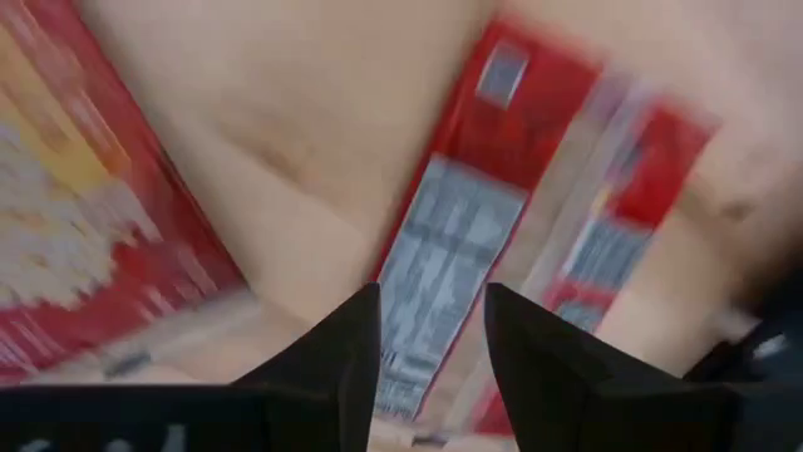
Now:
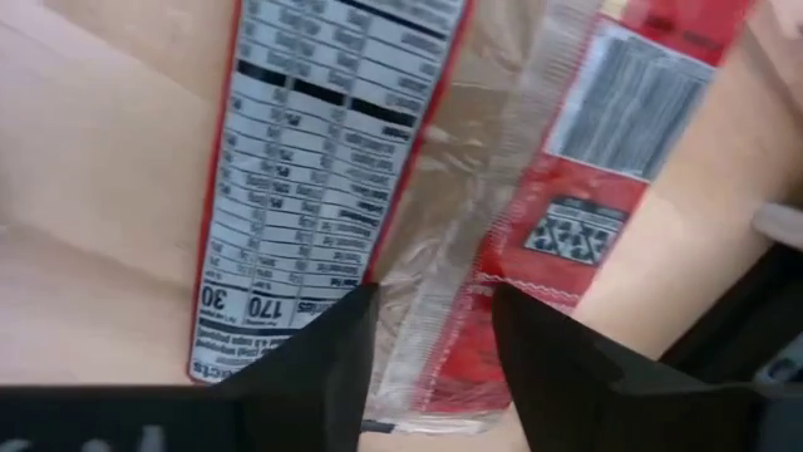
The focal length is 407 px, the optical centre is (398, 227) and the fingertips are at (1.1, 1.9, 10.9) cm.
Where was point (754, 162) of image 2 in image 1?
[704, 282]
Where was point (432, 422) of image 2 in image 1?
[475, 440]
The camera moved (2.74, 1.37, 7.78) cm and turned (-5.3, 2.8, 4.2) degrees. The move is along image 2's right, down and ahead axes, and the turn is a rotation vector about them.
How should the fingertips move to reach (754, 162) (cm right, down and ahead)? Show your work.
Same point in image 1: (704, 282)
Lens distortion: small
Corrected for the turn = (704, 282) rotated by (5.3, -2.8, -4.2) degrees = (674, 222)
Disparity in x = 674 - 754 = -80 px
Pixels from centre = 674 - 398 = 276 px
Depth = (focal length * move right - pixels from centre * move ahead) / disparity = (407 * 2.74 - 276 * 7.78) / (-80) = (1115.18 - 2147.28) / (-80) = -1032.1 / (-80) = 12.9 cm
Right of the camera ≈ 11.5 cm
Down from the camera ≈ -2.1 cm
From the fingertips = (right, down, depth) - fingertips = (11.5, -2.1, 12.9) - (1.1, 1.9, 10.9) = (10.4, -4.0, 2.0) cm
Is that point where the fingertips would close? no
